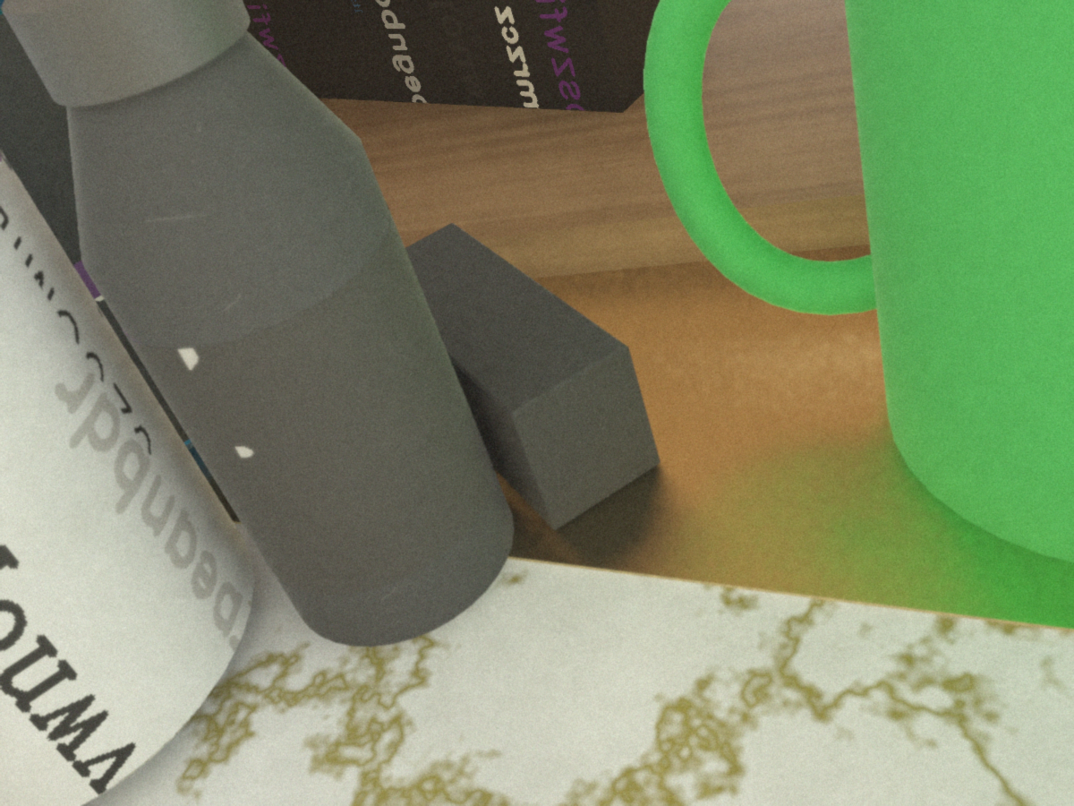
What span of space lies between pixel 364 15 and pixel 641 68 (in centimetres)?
9.4

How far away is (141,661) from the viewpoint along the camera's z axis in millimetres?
188

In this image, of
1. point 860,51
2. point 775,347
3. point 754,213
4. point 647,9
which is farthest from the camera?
point 647,9

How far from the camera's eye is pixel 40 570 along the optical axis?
0.559 ft

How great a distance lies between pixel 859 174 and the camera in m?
0.261

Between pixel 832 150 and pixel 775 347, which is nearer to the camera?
pixel 775 347

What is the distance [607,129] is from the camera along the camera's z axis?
12.41 inches

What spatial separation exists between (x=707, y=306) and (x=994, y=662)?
0.371 feet

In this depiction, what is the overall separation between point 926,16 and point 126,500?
0.458 ft

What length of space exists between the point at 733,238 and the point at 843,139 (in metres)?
0.087

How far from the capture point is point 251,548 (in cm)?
24.0

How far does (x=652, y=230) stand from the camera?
27.3 centimetres

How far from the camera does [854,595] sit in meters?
0.187

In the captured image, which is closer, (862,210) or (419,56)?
(862,210)

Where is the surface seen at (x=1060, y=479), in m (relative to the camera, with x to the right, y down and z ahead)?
(0.080, 0.012, 0.170)

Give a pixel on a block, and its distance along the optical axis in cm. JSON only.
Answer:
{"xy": [535, 378], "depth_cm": 20.5}

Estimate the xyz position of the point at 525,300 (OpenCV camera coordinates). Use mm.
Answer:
(-2, -21, 226)

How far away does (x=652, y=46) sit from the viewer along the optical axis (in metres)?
0.186
